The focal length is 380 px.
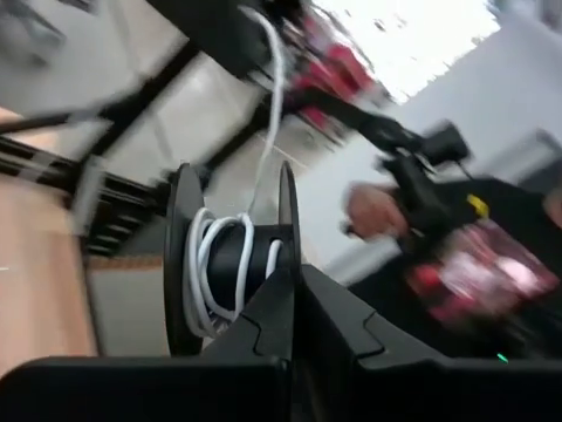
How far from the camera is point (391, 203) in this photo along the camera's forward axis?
594 mm

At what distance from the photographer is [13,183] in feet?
2.074

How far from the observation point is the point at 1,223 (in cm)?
57.2

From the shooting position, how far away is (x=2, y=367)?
45.9cm

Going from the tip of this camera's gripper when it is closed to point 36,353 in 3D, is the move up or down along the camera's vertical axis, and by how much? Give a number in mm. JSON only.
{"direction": "down", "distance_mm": 178}

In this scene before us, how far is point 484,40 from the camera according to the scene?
3329 millimetres

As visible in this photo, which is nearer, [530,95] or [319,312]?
[319,312]

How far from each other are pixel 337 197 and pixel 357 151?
49.6 centimetres

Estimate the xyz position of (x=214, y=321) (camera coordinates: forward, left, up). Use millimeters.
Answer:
(119, 21, -35)

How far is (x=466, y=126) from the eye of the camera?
332.8 cm

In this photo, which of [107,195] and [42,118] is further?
[107,195]

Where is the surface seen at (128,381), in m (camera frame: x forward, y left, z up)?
(0.034, 0.014, -0.016)

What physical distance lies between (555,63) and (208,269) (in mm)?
3786

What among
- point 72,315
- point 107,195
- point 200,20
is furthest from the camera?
point 107,195

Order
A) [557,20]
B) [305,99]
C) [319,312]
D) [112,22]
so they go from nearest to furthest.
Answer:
[319,312] → [305,99] → [557,20] → [112,22]

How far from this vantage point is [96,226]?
84.3cm

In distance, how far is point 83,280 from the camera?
63.2 cm

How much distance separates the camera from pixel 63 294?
0.586 meters

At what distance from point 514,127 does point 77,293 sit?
3.441m

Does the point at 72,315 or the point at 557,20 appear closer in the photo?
the point at 72,315

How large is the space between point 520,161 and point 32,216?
338.1 cm

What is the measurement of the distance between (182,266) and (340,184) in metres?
3.785

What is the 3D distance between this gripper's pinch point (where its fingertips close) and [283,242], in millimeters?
14

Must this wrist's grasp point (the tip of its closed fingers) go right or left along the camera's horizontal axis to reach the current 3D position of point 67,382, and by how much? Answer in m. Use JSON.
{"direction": "left", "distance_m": 0.023}

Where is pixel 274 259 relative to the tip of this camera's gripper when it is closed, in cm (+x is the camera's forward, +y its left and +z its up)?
(0.5, 0.5, 0.5)

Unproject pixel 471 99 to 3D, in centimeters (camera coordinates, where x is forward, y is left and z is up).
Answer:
(333.6, -162.1, 95.5)

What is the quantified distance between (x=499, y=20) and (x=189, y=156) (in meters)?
2.865
